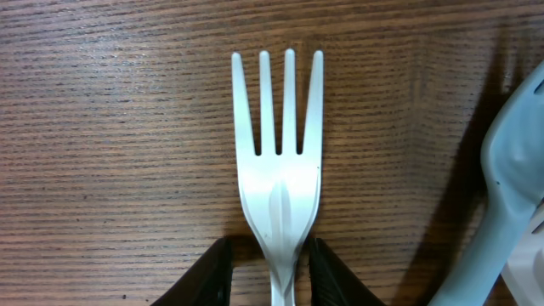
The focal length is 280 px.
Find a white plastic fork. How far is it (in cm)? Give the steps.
Position in the image: (278, 178)
Edge pixels: (238, 177), (320, 177)
Size in the image = 320 - 238 = 82 px
True size ≈ 2.7 cm
Distance from the camera = focal length · true size / size in the image = 280 · 2.7 / 82 = 9.2 cm
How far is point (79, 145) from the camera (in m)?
0.091
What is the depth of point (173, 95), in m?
0.087
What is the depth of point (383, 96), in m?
0.087
